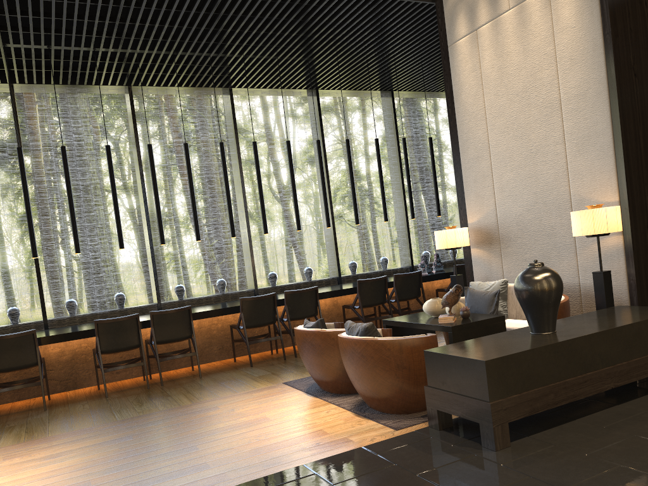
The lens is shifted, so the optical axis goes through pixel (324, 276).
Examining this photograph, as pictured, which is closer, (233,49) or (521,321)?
(521,321)

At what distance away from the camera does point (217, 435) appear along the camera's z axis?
4110 mm

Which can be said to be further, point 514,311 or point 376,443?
point 514,311

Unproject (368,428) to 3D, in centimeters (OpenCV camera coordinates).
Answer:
(31, 105, 386)

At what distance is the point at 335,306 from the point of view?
8065mm

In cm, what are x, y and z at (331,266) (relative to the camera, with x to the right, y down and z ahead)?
(13, -16, 947)

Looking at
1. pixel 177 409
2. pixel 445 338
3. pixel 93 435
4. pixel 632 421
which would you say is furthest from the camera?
pixel 445 338

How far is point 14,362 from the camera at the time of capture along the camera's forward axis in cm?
563

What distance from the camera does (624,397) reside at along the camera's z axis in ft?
12.5

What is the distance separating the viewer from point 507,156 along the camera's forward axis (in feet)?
19.0

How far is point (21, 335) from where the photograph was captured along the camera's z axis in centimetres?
558

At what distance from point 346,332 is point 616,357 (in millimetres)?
1849

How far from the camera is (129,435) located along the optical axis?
4405 millimetres

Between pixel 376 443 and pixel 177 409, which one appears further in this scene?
pixel 177 409

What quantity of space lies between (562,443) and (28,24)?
6.75 metres

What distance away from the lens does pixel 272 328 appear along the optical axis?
763cm

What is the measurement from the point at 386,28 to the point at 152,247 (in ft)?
14.4

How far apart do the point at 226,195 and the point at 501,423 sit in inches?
204

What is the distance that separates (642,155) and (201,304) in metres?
6.06

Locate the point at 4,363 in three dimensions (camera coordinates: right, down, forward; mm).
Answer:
(-3187, 872, 5593)

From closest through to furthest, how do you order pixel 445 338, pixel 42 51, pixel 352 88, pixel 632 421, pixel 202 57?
pixel 632 421
pixel 445 338
pixel 42 51
pixel 202 57
pixel 352 88

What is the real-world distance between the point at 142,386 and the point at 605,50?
5.61 m

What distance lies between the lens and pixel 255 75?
27.6 feet
